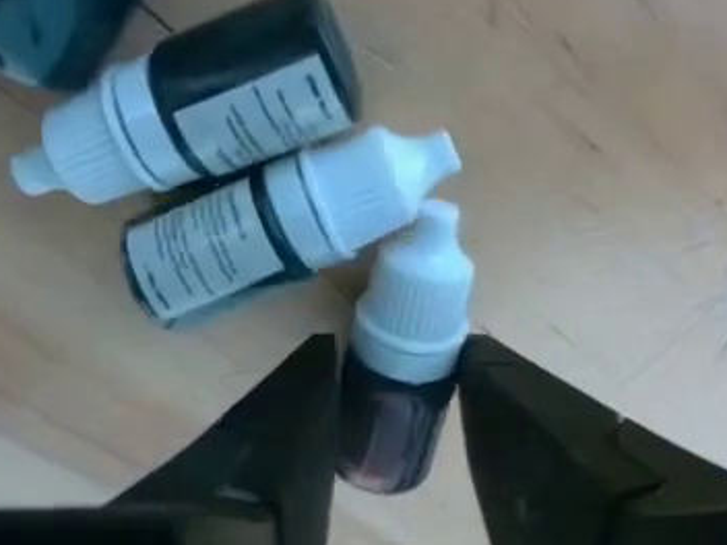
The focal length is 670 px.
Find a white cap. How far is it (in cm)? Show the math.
Pixel: (414, 308)
Endpoints: (390, 376), (454, 206)
Span in the image = √((454 − 390)² + (376 − 206)²) = 182 px
Actual span ≈ 2.7 cm
Distance = focal length × actual span / span in the image = 670 × 2.7 / 182 = 9.9 cm
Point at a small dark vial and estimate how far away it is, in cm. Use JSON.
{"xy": [395, 413], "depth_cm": 10.3}
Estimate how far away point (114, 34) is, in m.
0.081
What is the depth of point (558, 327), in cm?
11.6
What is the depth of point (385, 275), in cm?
9.8
